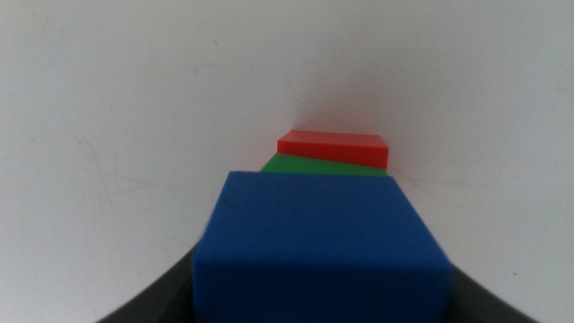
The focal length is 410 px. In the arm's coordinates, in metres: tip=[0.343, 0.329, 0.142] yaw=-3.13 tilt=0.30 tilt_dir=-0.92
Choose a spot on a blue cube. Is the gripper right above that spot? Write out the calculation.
Blue cube: pixel (319, 252)
Spot straight below the gripper: (309, 268)
Error right in the picture ≈ 0.005 m
Error up in the picture ≈ 0.011 m
Picture right, in the arm's axes = (cos(yaw), sin(yaw)) = (cos(-3.13), sin(-3.13)) = (-1.000, -0.012)
Picture up, in the arm's axes = (-sin(yaw), cos(yaw)) = (0.012, -1.000)
Move = error right × picture right + error up × picture up = 0.005 × (-1.000, -0.012) + 0.011 × (0.012, -1.000) = (-0.005, -0.011) m
New position = tip + move = (0.343, 0.329) + (-0.005, -0.011) = (0.338, 0.318) m
Distance to move = √((-0.005)² + (-0.011)²) = 0.012 m
Lined up (within 0.02 m)? 0.012 < 0.02, so yes
